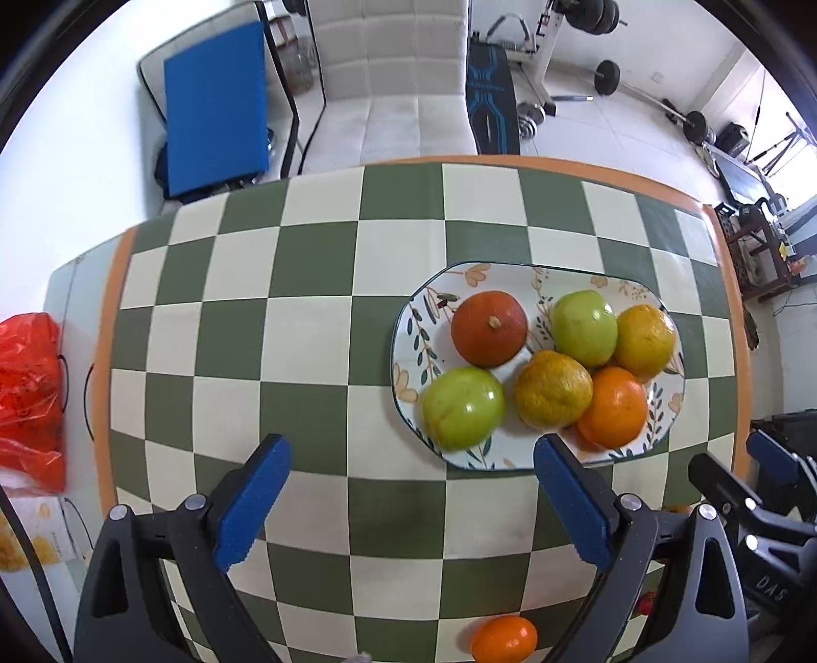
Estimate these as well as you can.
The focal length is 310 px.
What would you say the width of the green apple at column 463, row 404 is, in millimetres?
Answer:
The physical width of the green apple at column 463, row 404 comes out to 54 mm.
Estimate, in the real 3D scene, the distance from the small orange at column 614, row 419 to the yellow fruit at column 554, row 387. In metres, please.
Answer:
The actual distance between the small orange at column 614, row 419 and the yellow fruit at column 554, row 387 is close to 0.060 m.
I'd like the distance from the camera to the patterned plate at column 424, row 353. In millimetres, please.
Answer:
The z-distance from the camera to the patterned plate at column 424, row 353 is 241 mm.
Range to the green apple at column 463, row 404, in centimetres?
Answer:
In this image, the depth of the green apple at column 463, row 404 is roughly 19.0 cm.
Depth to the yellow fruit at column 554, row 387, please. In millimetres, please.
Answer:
The distance from the camera to the yellow fruit at column 554, row 387 is 187 mm.
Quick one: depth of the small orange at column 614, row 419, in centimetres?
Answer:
From where the picture was taken, the small orange at column 614, row 419 is about 18.8 cm away.
